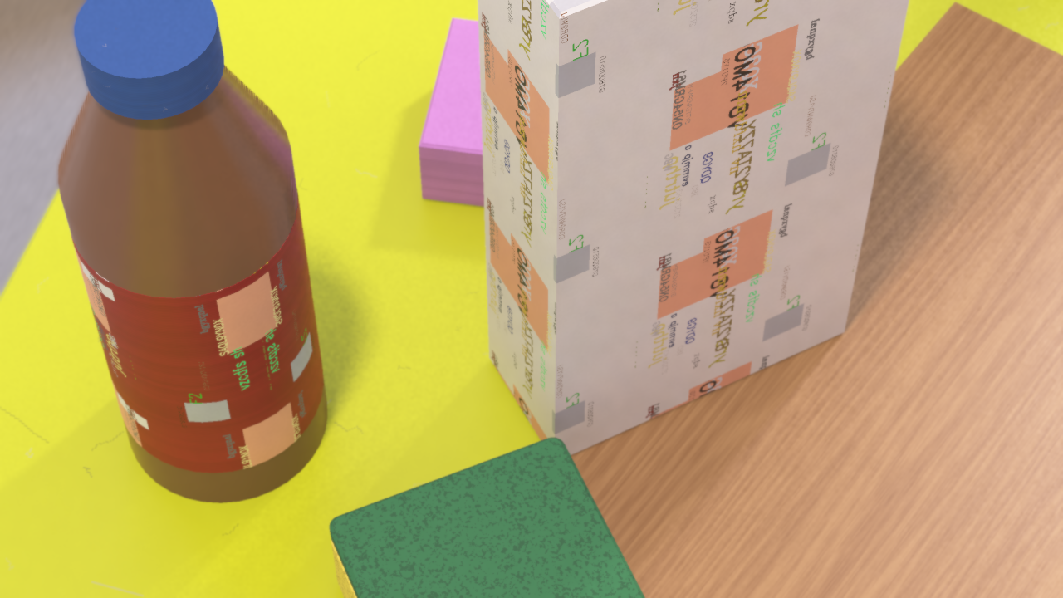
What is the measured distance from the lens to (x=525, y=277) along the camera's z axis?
1.750 ft

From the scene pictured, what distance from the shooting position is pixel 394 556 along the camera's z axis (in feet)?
1.73

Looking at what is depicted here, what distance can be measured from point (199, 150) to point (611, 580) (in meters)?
0.14

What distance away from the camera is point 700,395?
1.925 feet

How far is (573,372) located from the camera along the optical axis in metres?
0.55

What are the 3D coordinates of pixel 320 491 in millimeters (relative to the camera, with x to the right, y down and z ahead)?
(-55, 50, 572)

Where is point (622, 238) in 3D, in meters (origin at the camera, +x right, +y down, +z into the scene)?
(0.021, -0.014, 0.511)

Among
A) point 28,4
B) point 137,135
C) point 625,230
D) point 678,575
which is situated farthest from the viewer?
point 28,4

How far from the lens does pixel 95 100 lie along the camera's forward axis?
47.5 centimetres

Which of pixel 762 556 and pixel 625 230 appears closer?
pixel 625 230

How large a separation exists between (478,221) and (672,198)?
0.409 feet

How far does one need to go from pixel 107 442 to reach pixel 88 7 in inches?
6.02

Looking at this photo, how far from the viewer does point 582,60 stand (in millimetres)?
453

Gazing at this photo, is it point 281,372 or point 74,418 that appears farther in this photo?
point 74,418

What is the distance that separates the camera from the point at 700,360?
573 millimetres

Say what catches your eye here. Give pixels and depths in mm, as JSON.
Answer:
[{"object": "bottle", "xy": [192, 253], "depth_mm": 485}]

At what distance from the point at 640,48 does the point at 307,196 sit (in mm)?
192

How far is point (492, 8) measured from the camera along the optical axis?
0.48 m
